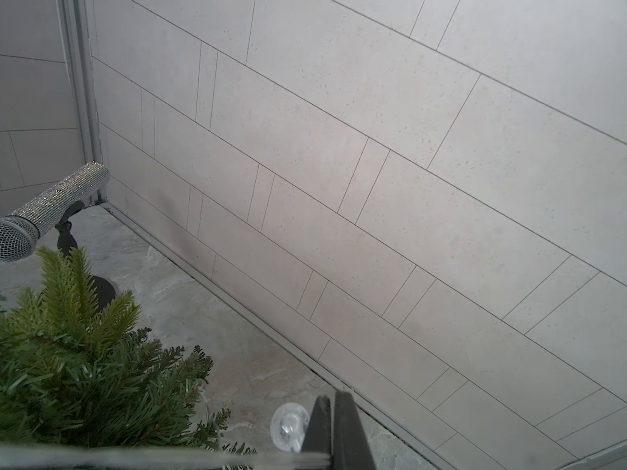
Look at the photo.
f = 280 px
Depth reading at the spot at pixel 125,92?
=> approximately 640 mm
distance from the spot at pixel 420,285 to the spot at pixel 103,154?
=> approximately 829 mm
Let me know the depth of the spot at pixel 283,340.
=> approximately 649 mm
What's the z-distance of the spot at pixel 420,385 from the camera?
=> approximately 525 mm
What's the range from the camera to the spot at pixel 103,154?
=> approximately 766 mm
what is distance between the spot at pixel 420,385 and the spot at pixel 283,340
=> approximately 312 mm
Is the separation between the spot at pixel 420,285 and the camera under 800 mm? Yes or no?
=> yes
